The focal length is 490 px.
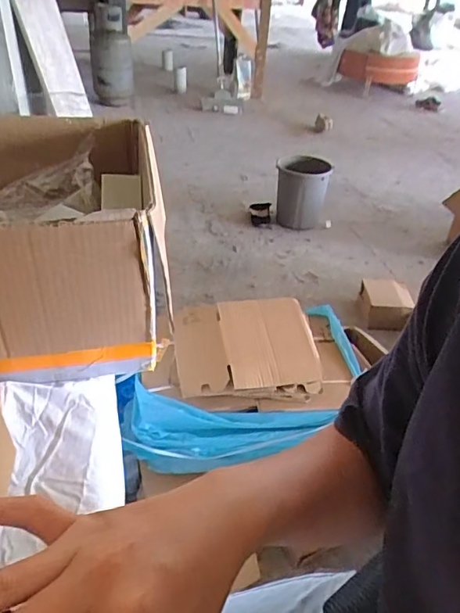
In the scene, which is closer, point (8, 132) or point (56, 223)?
point (56, 223)

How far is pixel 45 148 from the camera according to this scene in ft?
2.53

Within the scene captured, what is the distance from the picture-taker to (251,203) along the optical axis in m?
2.58

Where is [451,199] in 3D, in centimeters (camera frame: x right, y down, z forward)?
(100.0, -48.1, 221.7)

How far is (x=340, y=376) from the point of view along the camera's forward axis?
0.98 meters

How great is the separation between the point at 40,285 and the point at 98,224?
0.10 m

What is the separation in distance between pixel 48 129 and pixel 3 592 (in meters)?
0.69

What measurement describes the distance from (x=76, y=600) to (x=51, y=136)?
2.301ft

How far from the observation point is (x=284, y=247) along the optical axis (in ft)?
7.36

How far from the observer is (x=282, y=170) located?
2375mm

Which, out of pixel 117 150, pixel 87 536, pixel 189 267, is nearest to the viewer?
pixel 87 536

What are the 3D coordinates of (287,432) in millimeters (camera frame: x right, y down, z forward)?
(104, 230, 894)

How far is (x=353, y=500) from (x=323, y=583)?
23.5cm

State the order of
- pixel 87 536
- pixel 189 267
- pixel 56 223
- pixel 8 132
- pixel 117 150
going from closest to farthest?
pixel 87 536 < pixel 56 223 < pixel 8 132 < pixel 117 150 < pixel 189 267

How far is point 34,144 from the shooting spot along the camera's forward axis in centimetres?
75.4

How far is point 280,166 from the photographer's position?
2.40 m

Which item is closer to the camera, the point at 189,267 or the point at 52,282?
the point at 52,282

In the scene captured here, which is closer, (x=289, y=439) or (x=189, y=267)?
(x=289, y=439)

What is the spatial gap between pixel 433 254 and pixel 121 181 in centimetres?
199.0

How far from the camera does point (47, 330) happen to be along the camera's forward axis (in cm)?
54.2

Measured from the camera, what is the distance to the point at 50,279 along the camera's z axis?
19.92 inches

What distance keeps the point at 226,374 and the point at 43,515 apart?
0.65 m

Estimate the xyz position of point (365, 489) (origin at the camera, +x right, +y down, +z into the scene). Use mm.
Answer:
(94, 127, 341)
